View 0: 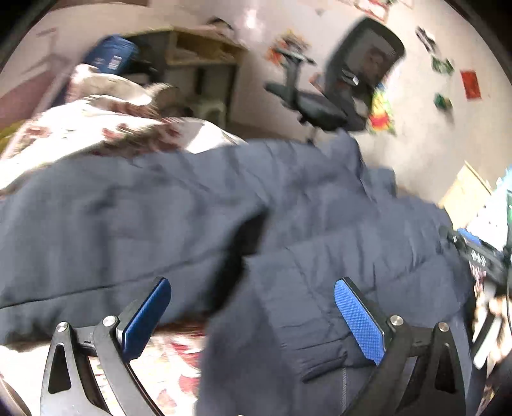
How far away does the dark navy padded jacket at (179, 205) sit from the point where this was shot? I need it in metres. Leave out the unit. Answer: 0.176
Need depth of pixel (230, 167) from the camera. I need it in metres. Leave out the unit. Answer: 0.254
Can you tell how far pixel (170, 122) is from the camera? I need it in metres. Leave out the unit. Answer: 0.274
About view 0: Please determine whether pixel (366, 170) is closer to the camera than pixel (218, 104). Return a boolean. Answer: True
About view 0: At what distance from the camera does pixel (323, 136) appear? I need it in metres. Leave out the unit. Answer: 1.661
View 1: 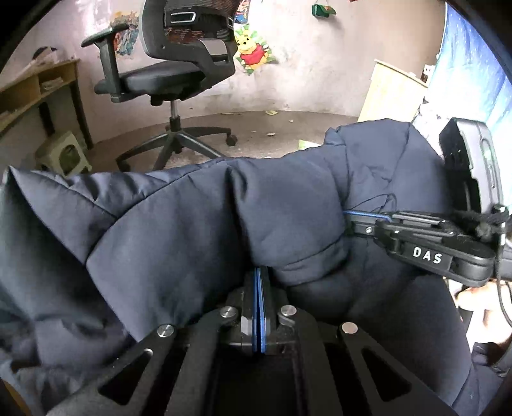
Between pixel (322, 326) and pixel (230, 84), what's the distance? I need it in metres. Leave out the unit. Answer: 1.724
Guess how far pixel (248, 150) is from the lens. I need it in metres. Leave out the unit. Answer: 1.093
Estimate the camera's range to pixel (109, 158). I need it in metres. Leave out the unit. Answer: 0.963
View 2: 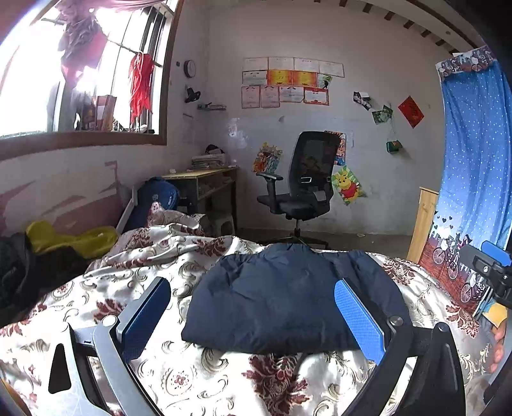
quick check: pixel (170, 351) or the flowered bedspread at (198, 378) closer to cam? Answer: flowered bedspread at (198, 378)
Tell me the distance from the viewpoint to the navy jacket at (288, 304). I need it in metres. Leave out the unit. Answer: 0.335
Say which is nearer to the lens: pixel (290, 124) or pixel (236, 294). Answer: pixel (236, 294)
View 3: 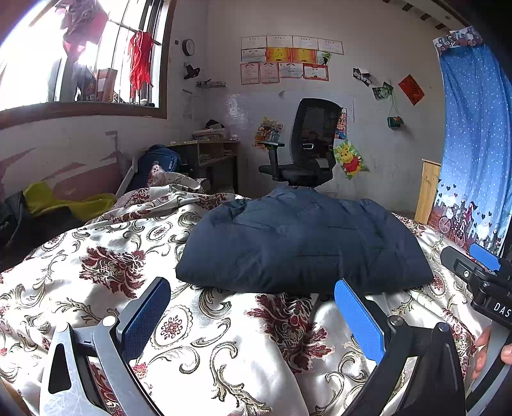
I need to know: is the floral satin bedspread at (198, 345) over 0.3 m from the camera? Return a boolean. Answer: False
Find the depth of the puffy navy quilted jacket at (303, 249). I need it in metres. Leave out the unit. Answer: 0.290
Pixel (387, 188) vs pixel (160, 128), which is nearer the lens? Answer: pixel (160, 128)
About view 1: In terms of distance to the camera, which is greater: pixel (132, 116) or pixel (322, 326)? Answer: pixel (132, 116)
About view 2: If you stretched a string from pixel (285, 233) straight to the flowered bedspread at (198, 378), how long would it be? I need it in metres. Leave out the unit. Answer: 2.051
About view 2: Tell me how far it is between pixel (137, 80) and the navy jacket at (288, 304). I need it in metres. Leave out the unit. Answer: 1.562
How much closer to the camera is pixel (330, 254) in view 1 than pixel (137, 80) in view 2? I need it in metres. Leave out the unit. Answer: 0.824
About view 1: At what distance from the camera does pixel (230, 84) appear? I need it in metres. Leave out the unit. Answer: 1.330
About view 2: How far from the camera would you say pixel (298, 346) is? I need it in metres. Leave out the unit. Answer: 0.296
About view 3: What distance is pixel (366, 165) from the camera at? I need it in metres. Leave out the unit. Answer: 2.001
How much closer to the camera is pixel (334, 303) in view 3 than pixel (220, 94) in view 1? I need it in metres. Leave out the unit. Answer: 1.068
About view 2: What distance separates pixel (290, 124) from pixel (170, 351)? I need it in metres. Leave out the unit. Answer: 2.309
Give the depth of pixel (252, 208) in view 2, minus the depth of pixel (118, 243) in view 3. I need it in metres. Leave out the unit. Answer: 2.001
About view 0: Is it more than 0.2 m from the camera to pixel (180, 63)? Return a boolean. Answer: True
